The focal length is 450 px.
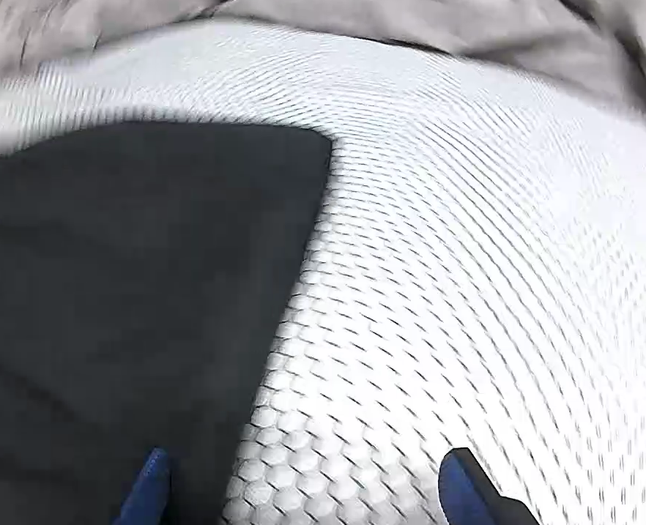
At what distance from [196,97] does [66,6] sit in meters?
0.359

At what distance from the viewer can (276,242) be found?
192mm

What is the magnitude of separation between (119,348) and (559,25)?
0.515m

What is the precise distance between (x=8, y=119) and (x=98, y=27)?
202mm

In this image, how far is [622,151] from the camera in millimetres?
309

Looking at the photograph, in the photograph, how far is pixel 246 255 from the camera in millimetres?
185

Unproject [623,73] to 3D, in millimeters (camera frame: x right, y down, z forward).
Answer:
(331, -226, 390)

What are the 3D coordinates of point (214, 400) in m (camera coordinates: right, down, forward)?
(-0.035, 0.044, 0.137)

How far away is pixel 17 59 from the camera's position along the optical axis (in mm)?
444

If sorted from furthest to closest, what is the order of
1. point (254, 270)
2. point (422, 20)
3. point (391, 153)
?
point (422, 20)
point (391, 153)
point (254, 270)

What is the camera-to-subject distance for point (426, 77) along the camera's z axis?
381 mm

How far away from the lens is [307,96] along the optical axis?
13.15 inches

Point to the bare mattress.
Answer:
(505,277)

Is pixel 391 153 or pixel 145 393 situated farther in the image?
pixel 391 153

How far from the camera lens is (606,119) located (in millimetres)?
356

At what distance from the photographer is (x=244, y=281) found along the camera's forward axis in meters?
0.175

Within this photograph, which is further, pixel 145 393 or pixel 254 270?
pixel 254 270

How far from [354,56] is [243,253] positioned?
30.6 cm
